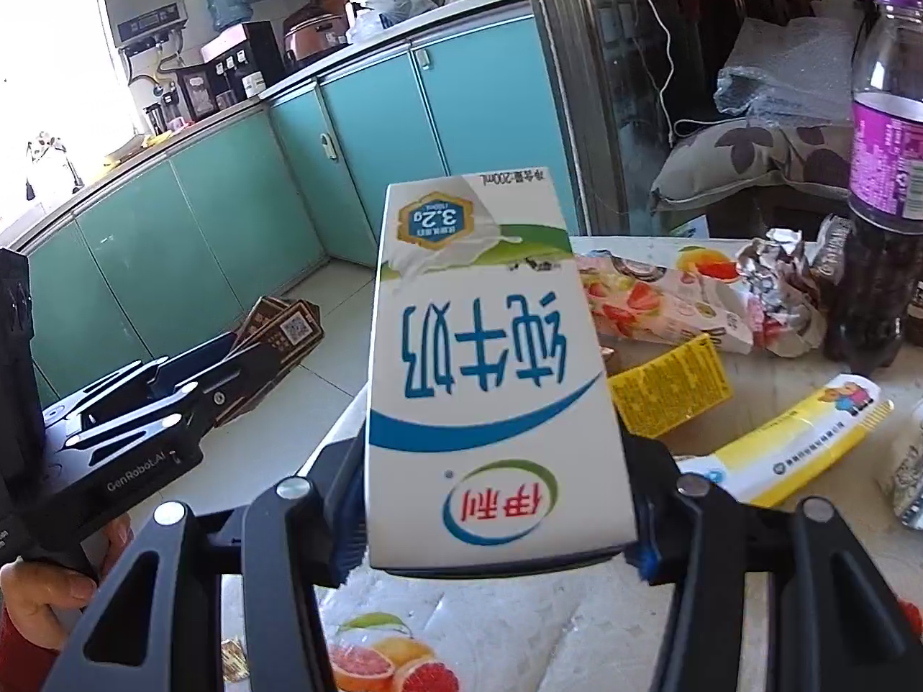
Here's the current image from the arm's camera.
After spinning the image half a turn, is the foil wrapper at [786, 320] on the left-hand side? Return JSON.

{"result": "yes"}

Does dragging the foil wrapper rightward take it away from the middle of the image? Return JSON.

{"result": "yes"}

